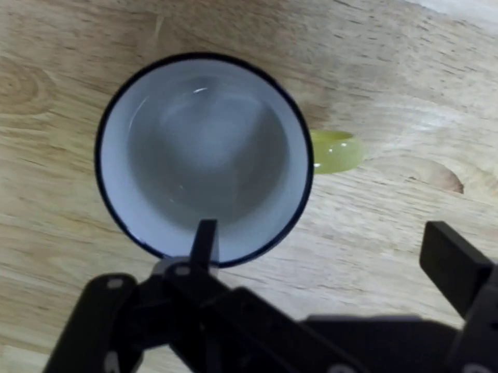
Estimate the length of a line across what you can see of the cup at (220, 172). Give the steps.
Actual span ≈ 9.9 cm
Edges: (114, 94), (293, 225)
Span in pixels = √((293 - 114)² + (225 - 94)²) = 222 px
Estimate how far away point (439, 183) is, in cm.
25.9
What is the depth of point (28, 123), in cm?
24.5
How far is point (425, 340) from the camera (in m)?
0.089
